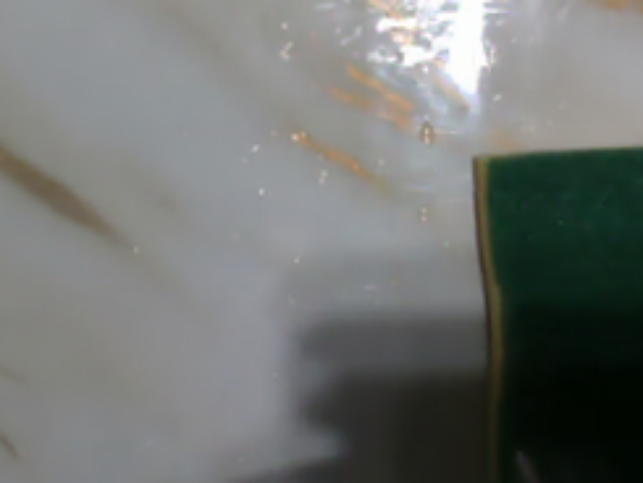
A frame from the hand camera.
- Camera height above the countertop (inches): 12.1
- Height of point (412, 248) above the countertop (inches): 0.0
